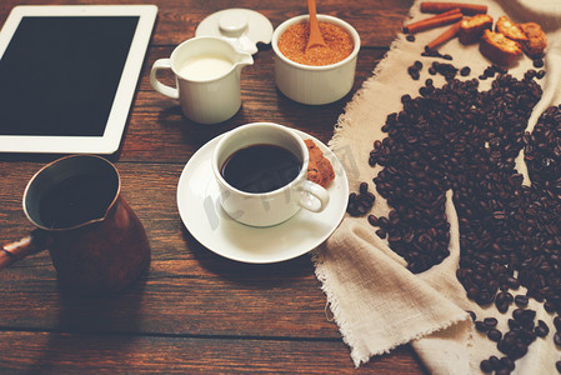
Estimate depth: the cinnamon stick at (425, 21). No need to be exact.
0.83 m

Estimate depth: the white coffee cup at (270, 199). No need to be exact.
0.60 m

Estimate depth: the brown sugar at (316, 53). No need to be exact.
0.74 m

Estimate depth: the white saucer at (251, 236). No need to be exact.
0.64 m

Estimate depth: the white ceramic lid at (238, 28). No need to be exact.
0.81 m

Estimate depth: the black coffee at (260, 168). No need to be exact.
0.64 m

